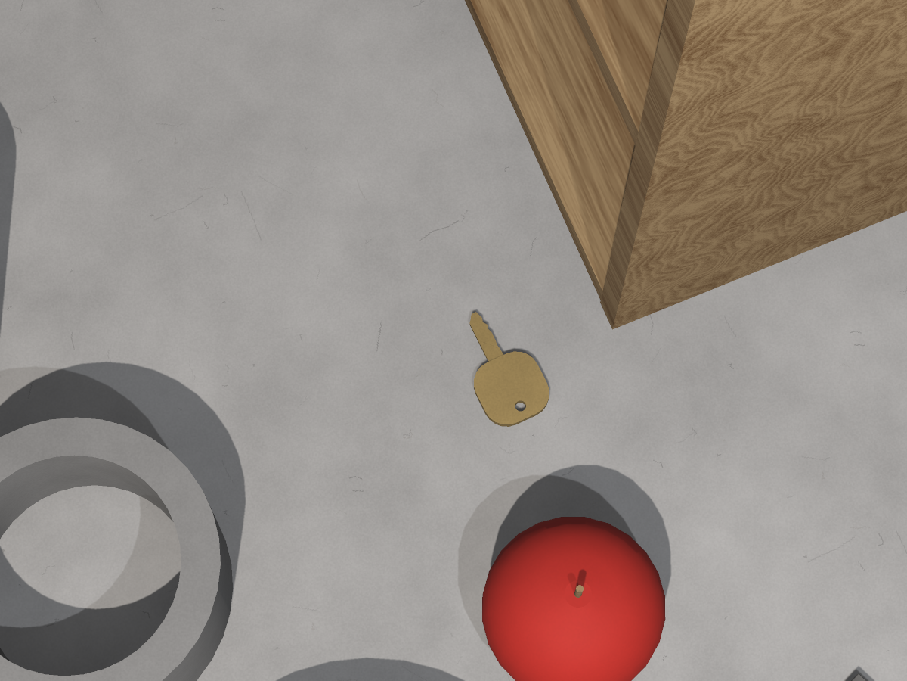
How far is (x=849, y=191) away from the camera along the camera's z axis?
2.660 ft

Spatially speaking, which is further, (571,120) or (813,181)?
(571,120)

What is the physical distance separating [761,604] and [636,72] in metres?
0.226

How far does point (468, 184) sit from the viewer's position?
873 millimetres

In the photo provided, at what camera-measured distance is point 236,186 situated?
0.873m

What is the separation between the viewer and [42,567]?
2.730ft

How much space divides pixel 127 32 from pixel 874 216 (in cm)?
29.4

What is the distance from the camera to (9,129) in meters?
0.879

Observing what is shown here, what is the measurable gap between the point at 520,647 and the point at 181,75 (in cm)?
26.5

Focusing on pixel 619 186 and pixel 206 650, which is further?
pixel 619 186

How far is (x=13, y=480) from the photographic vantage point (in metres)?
0.800

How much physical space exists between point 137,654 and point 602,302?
0.713 ft

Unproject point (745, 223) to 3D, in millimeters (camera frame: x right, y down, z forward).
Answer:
(101, -40, 794)

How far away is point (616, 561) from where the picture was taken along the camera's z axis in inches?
30.65

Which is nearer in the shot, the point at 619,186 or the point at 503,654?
the point at 503,654

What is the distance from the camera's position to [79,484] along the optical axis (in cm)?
83.7

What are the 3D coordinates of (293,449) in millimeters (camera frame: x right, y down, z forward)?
(-59, 40, 845)
